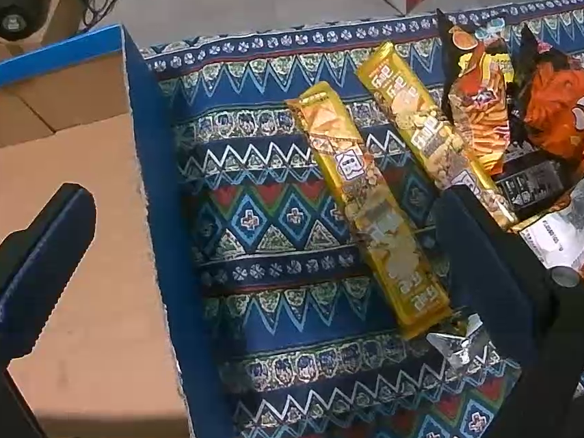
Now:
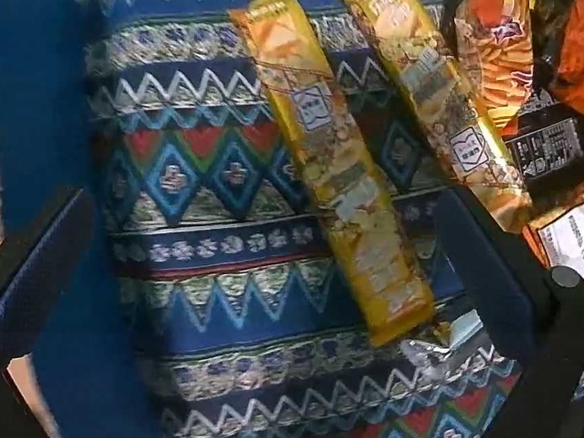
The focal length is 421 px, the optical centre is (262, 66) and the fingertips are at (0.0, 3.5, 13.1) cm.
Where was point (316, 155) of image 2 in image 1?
[354, 196]
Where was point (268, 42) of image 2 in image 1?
[316, 121]
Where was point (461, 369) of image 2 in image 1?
[480, 361]
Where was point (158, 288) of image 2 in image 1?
[238, 301]
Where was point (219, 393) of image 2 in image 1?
[284, 385]
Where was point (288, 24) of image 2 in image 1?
[330, 108]
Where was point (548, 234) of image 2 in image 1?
[527, 234]
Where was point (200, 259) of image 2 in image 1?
[270, 278]
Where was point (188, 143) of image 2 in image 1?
[259, 194]
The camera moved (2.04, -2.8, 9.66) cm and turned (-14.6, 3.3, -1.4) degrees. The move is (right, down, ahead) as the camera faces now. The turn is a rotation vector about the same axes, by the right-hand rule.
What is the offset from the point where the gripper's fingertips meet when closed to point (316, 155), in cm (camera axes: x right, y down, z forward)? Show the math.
Same point in image 1: (354, 196)
Lens distortion: too large to triangulate
Depth by eye ≈ 22.3 cm
Right of the camera = (x - centre x) * depth / focal length = (316 - 262) * 22.3 / 421 = 2.9 cm
Down from the camera = (y - centre y) * depth / focal length = (155 - 66) * 22.3 / 421 = 4.7 cm
Offset = (right, down, depth) - fingertips = (2.9, 4.7, 22.3) - (0.0, 3.5, 13.1) = (2.9, 1.2, 9.2) cm
Between the fingers? no
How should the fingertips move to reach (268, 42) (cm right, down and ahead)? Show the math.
Same point in image 1: (316, 121)
Lens distortion: small
Corrected for the turn = (316, 121) rotated by (14.6, -3.3, 1.4) degrees = (291, 14)
Shift in y = 14 - 42 = -28 px
Pixels from centre = 14 - 66 = -52 px
Depth = (focal length * move down - pixels from centre * move ahead) / shift = (421 * (-2.8) - (-52) * 9.66) / (-28) = (-1178.8 - (-502.32)) / (-28) = -676.48 / (-28) = 24.2 cm
Right of the camera = (x - centre x) * depth / focal length = (268 - 262) * 24.2 / 421 = 0.3 cm
Down from the camera = (y - centre y) * depth / focal length = (42 - 66) * 24.2 / 421 = -1.4 cm
Offset = (right, down, depth) - fingertips = (0.3, -1.4, 24.2) - (0.0, 3.5, 13.1) = (0.3, -4.9, 11.1) cm
Between the fingers? no
